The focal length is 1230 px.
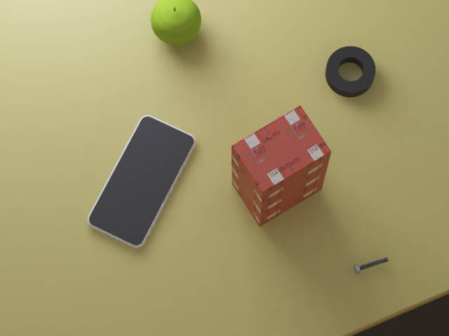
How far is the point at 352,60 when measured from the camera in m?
1.550

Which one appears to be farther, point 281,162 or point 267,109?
point 267,109

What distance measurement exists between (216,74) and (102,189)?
0.206m

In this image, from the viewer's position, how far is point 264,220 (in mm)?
1481

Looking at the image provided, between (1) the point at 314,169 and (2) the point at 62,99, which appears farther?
(2) the point at 62,99

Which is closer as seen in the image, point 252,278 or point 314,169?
point 314,169

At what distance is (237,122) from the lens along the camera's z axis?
60.54 inches

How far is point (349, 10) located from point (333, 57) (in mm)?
79

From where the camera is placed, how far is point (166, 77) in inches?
61.23

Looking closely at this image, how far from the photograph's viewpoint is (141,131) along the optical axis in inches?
60.12

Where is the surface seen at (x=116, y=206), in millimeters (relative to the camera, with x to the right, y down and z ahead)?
(-131, 47, 1501)

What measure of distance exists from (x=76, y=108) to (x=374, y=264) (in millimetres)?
419

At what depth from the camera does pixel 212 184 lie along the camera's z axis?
4.974 ft

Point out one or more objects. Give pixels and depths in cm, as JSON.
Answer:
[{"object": "box", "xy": [279, 165], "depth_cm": 135.1}, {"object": "bolt", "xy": [369, 264], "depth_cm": 147.8}]

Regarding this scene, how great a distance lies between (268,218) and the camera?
1485 mm

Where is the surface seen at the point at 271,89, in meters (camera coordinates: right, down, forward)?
(0.059, -0.099, 1.549)

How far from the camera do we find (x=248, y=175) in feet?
4.479

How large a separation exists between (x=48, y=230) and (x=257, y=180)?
30.3 centimetres
